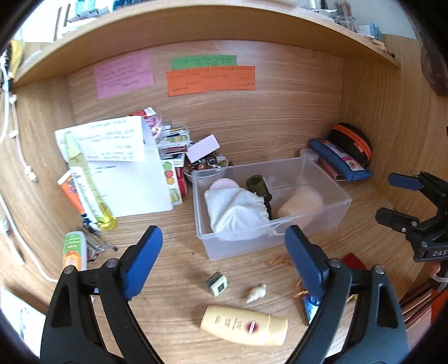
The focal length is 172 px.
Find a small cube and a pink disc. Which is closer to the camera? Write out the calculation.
Small cube: pixel (216, 283), depth ≈ 19.0 cm
Pink disc: pixel (224, 184), depth ≈ 31.1 cm
Compare the depths: 19.0 < 31.1
Answer: small cube
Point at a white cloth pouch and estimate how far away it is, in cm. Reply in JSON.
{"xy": [238, 210], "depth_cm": 25.6}
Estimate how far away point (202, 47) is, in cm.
29.1
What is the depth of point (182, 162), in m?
0.329
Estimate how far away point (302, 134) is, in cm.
47.4
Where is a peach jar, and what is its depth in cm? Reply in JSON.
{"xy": [302, 202], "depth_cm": 26.3}
